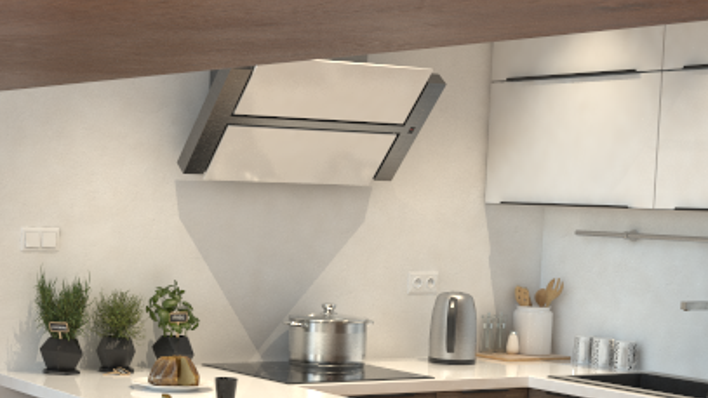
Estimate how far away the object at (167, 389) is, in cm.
483.7
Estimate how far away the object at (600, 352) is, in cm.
586.9
